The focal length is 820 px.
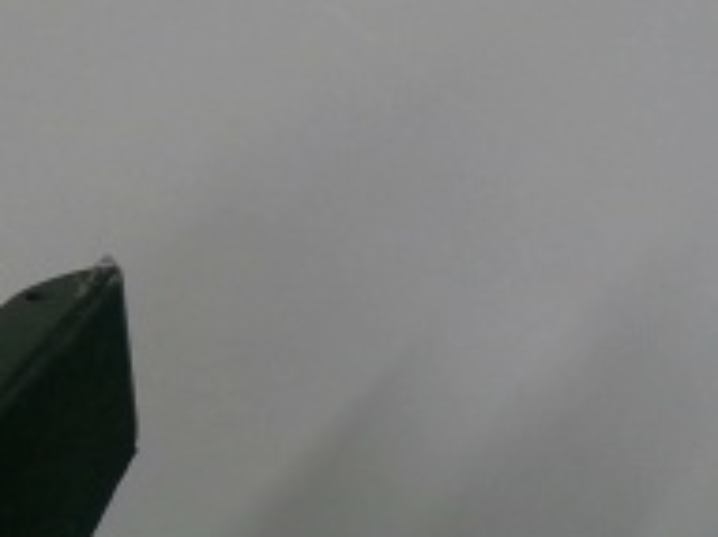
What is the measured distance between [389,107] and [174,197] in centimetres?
4.8

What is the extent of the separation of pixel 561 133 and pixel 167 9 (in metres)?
0.102

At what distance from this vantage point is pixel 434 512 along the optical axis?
12.7cm

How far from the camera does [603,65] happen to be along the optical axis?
0.542 feet

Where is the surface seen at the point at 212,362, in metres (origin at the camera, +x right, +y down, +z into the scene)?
(-0.026, 0.017, 0.148)

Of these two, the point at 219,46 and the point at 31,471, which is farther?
the point at 219,46

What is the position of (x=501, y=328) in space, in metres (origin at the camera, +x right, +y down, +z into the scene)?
(0.025, 0.010, 0.141)

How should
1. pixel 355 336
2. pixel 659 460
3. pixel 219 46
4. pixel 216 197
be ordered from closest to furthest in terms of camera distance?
1. pixel 659 460
2. pixel 355 336
3. pixel 216 197
4. pixel 219 46

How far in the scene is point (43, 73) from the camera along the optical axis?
0.644ft

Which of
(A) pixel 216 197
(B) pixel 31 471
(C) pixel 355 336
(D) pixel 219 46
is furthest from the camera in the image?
(D) pixel 219 46

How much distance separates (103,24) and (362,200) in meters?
0.089

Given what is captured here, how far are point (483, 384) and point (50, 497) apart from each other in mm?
76

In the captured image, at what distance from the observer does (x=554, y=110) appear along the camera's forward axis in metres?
0.162

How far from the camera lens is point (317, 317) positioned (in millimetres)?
149

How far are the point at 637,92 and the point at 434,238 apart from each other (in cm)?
5.1

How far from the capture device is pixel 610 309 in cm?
13.8

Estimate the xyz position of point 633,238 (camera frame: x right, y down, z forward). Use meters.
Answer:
(0.049, -0.005, 0.144)

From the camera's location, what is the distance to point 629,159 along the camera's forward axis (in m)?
0.153

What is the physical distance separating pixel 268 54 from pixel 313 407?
0.086m

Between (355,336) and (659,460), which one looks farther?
(355,336)

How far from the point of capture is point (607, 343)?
0.445 ft

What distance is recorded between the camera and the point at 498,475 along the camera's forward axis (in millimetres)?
128
